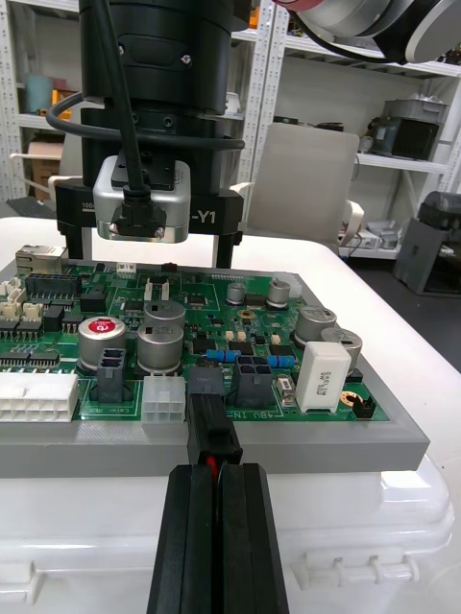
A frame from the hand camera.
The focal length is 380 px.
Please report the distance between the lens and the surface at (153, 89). Roughly 7.6 in.
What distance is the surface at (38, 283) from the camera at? 7.8 in, roughly.
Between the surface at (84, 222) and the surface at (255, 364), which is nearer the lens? It's the surface at (255, 364).
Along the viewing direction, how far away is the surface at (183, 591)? It's about 2.8 in away.
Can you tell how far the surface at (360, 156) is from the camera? About 100.5 in.
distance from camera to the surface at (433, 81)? 101.8 in or so.
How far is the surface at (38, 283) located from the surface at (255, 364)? 5.1 in
